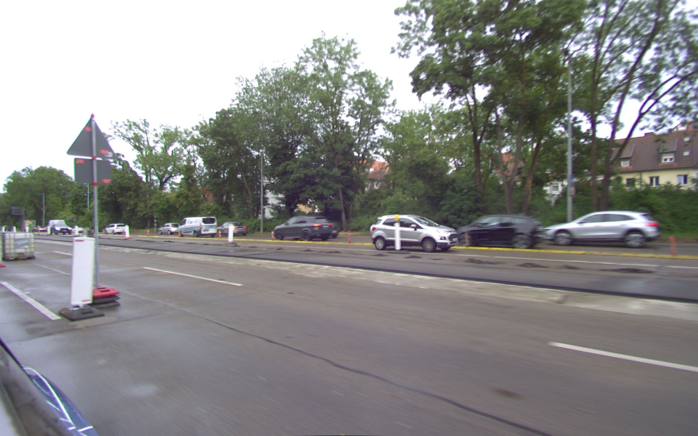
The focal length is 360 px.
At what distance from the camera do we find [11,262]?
15.9 metres

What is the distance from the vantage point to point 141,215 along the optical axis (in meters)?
57.8

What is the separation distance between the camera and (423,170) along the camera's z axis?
26.5 m

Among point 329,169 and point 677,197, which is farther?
point 329,169

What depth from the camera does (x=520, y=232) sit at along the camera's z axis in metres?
15.9

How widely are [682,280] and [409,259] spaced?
24.2 feet

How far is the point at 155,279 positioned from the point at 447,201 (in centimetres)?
2053

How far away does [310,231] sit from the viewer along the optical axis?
80.6ft

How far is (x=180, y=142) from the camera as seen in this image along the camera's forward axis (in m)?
46.5

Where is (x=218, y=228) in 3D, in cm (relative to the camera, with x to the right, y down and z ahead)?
(-1184, 111, 3435)

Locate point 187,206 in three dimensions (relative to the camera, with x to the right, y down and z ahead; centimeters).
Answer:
(-2147, -139, 4975)

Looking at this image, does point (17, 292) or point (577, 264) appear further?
point (577, 264)

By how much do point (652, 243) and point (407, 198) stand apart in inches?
650

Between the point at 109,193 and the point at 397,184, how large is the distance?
154 ft

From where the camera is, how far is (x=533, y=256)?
1325cm

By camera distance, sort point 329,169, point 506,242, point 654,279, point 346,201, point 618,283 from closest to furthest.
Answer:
point 618,283 < point 654,279 < point 506,242 < point 329,169 < point 346,201

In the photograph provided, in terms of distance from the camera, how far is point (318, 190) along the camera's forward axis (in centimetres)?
3196

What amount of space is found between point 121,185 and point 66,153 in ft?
194

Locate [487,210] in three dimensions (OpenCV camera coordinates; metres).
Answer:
(10.06, -0.39, 25.38)

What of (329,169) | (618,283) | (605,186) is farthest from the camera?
(329,169)

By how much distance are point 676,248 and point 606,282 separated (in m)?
10.3

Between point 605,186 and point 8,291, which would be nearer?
point 8,291

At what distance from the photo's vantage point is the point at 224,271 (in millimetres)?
11101
